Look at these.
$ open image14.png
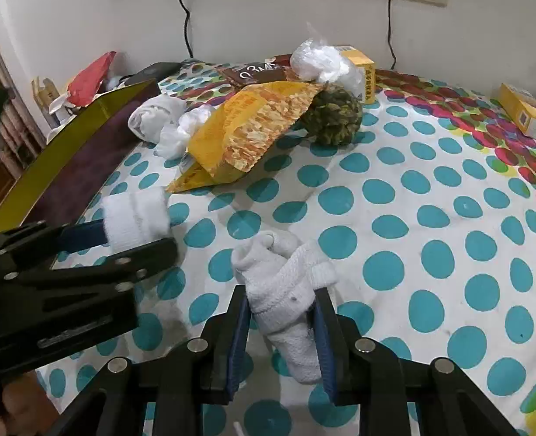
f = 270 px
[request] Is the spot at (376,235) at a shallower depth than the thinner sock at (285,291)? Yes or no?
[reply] No
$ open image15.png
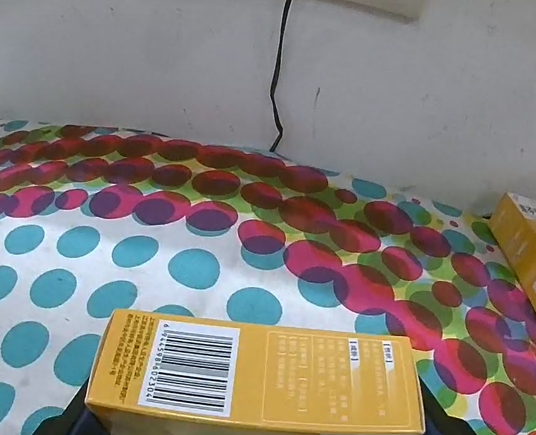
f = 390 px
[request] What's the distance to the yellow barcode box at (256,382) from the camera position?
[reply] Approximately 86mm
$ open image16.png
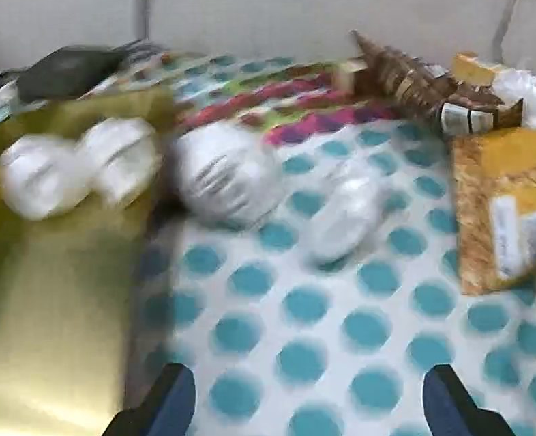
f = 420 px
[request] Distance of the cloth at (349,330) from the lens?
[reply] Approximately 204mm
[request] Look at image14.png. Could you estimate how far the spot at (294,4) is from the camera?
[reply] Approximately 311mm
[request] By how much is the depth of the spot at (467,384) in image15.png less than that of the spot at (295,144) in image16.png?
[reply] 175mm
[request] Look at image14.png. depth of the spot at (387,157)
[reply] Approximately 200mm
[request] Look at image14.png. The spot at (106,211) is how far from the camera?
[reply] Approximately 150mm
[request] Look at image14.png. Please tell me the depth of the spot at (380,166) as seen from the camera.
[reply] Approximately 195mm
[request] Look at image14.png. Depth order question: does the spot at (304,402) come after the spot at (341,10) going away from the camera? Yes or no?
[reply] No
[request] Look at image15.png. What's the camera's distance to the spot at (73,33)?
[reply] Approximately 250mm
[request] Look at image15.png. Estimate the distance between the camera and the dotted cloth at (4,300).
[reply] Approximately 149mm
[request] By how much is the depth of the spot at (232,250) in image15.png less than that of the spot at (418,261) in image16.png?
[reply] 40mm
